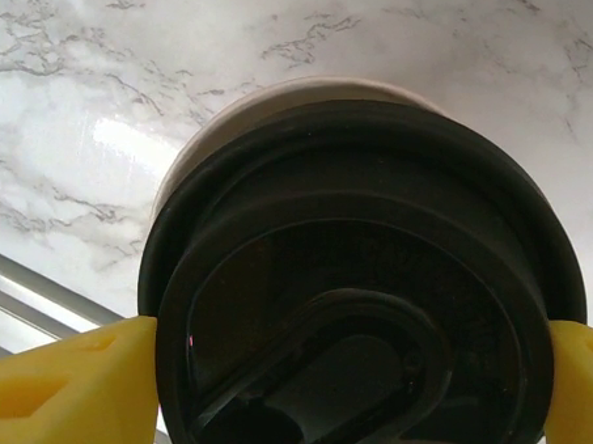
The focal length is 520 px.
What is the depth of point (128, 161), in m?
0.234
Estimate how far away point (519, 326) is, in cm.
8.1
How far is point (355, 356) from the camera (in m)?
0.086
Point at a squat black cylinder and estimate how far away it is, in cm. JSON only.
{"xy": [356, 270], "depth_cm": 8.4}
